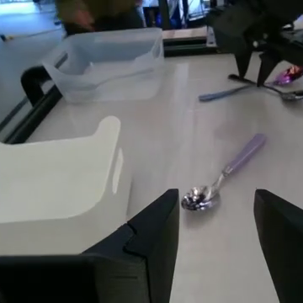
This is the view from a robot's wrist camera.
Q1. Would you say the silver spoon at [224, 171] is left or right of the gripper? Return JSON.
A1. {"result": "right"}

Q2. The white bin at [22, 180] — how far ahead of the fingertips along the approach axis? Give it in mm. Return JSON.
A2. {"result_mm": 221}

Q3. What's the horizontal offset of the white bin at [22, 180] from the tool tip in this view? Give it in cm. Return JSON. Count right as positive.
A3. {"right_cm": -23.1}

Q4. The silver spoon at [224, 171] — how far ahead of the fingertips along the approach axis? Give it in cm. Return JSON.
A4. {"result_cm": 21.4}

